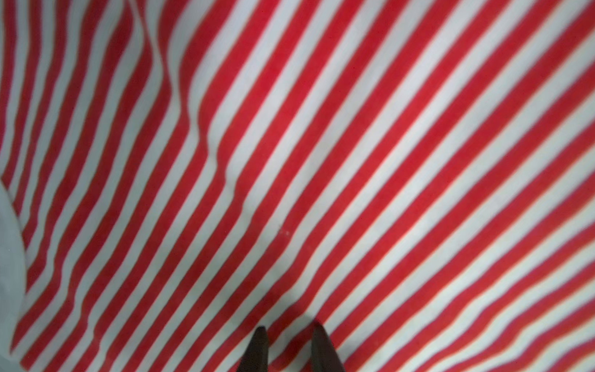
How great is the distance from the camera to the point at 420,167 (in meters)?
0.076

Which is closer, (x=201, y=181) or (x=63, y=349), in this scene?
(x=201, y=181)

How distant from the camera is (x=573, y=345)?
0.266ft

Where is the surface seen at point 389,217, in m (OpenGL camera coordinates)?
(0.030, -0.010, -0.082)

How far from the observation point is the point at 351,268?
8.8 cm

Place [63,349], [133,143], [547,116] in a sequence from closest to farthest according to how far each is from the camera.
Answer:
[547,116], [133,143], [63,349]

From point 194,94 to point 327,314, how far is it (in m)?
0.088

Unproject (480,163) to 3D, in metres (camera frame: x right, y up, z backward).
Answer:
(0.052, 0.006, -0.072)

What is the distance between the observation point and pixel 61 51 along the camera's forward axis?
0.084 metres

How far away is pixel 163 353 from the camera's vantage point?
11.6cm

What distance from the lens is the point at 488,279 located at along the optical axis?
0.081 meters

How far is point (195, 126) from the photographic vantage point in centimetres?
8.4

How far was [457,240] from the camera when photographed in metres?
0.080

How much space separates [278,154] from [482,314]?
85 millimetres

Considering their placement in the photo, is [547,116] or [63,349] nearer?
[547,116]

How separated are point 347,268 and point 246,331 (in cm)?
5.2

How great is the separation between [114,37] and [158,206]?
5.6 cm

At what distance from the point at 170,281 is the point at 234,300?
3.0 cm

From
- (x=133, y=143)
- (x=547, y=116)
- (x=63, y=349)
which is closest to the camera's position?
(x=547, y=116)

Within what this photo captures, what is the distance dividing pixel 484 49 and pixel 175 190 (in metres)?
0.103

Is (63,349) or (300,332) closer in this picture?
(300,332)

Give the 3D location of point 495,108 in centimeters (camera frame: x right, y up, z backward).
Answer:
(5.2, 1.9, -6.8)

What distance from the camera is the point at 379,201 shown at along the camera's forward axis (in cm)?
8.1
